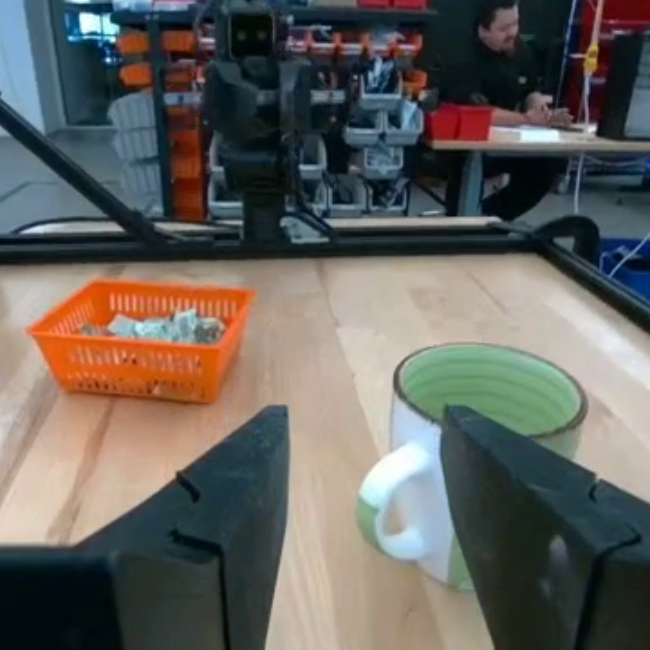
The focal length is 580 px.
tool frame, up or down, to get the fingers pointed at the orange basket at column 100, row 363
down

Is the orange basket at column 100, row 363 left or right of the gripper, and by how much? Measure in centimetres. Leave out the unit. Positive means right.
-16.5

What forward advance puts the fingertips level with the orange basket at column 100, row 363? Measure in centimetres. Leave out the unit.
30.0

